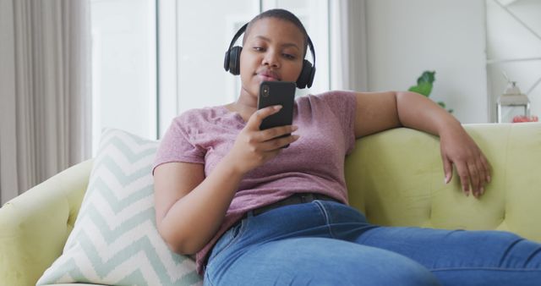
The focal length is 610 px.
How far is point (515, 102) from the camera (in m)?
4.20
